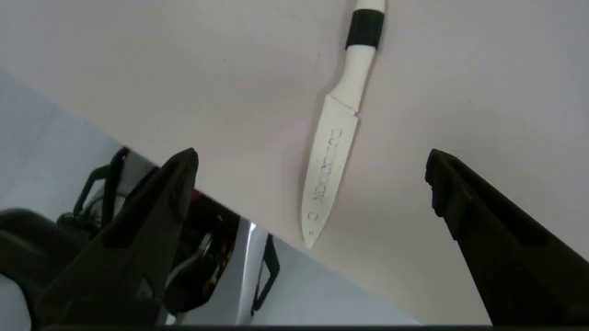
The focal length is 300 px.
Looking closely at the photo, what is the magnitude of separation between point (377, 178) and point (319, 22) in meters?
0.122

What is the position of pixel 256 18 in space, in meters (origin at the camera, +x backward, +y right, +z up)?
(-0.219, -0.027, 0.107)

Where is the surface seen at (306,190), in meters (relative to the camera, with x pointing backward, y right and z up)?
(-0.221, 0.010, -0.020)

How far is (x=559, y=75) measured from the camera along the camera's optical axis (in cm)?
21.2

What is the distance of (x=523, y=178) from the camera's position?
219 mm

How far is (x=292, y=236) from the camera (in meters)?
0.229

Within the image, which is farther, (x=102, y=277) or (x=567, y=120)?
(x=567, y=120)

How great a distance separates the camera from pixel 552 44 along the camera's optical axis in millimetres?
211

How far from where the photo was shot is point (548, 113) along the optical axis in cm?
21.5

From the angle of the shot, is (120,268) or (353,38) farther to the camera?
(353,38)

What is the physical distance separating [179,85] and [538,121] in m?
0.266

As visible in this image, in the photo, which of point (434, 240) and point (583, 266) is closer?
point (583, 266)

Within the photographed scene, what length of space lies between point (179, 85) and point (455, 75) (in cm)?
20.3

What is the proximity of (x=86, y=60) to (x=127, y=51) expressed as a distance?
3.3 centimetres

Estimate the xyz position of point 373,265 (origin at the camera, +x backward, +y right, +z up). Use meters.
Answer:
(-0.228, 0.061, -0.077)

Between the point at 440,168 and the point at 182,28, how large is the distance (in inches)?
8.05

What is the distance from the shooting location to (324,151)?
21.8 centimetres

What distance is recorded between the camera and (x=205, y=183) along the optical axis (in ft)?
0.753

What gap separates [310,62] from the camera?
0.720ft

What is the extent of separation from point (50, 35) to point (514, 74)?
0.347 metres

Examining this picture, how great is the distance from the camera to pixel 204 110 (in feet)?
0.737
